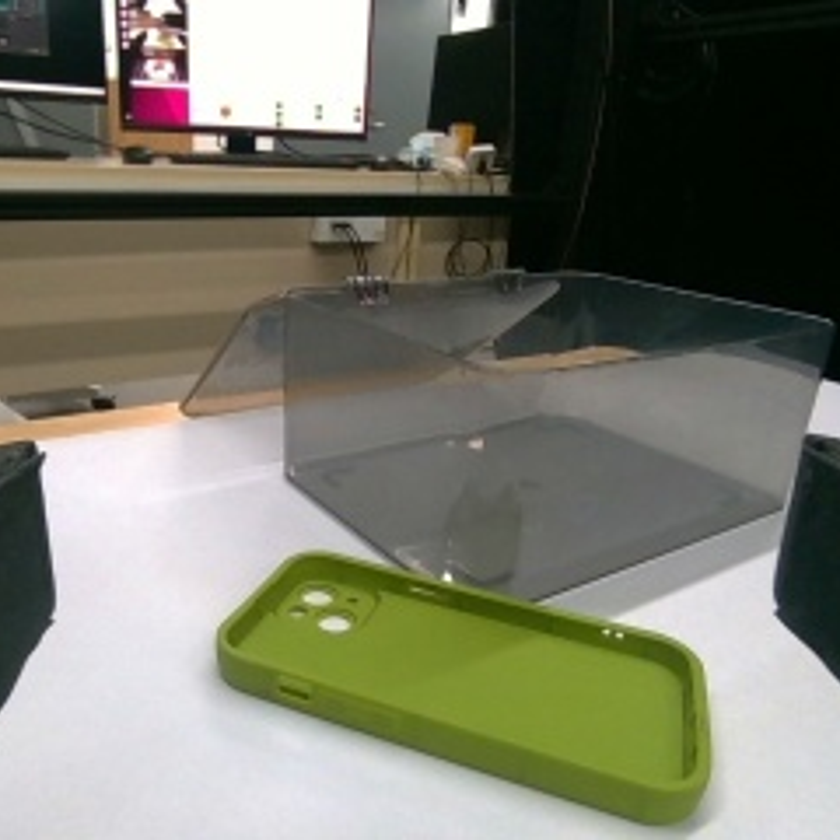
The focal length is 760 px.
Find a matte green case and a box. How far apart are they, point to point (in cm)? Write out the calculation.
Matte green case: at (547, 694), depth: about 24.7 cm
Box: at (547, 421), depth: about 26.9 cm
Offset across the image: about 8.9 cm
Depth offset = 26.9 - 24.7 = 2.2 cm
Total distance = sqrt(offset across the image^2 + depth offset^2) = sqrt(8.9^2 + 2.2^2) = 9.2 cm
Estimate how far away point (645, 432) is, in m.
0.302
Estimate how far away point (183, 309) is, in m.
1.572
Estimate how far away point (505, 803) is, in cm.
20.7
